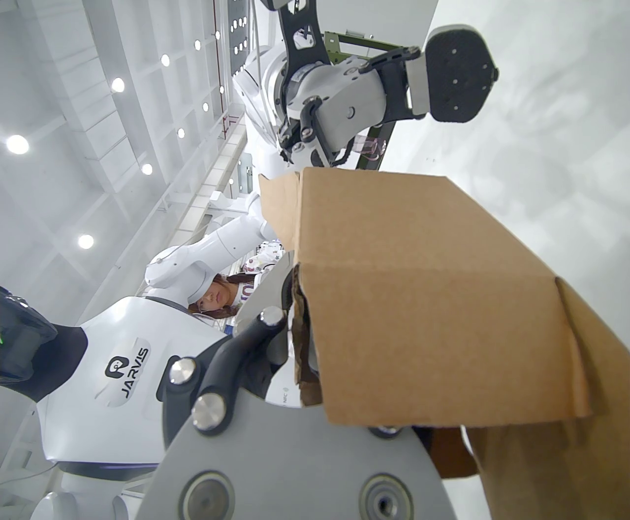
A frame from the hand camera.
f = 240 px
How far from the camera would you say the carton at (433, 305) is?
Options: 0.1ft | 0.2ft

0.2ft

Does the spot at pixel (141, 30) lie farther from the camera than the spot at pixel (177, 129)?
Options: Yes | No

No

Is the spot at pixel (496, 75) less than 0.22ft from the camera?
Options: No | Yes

No

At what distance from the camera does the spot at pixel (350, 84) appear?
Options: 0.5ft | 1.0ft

0.5ft

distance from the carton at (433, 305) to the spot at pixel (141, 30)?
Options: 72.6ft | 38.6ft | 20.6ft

20.6ft

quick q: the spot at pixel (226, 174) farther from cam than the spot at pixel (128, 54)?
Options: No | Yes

Yes

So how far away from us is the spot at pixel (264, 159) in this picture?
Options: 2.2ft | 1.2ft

1.2ft

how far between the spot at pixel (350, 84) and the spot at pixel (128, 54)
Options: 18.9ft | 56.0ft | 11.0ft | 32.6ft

18.9ft

